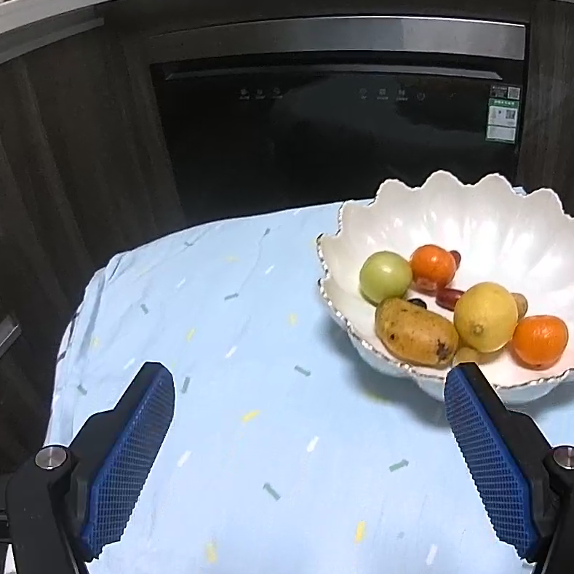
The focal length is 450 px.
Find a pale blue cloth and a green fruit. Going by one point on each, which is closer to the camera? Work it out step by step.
Pale blue cloth: at (308, 546), depth ≈ 23.9 cm
Green fruit: at (385, 277), depth ≈ 37.8 cm
Compare the depths: 23.9 < 37.8
Closer: pale blue cloth
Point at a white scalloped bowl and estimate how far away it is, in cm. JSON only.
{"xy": [518, 241], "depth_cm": 43.5}
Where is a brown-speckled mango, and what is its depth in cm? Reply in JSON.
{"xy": [413, 333], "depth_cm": 33.0}
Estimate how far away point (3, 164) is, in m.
0.47
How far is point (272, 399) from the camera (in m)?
0.34
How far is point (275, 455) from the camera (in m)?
0.30
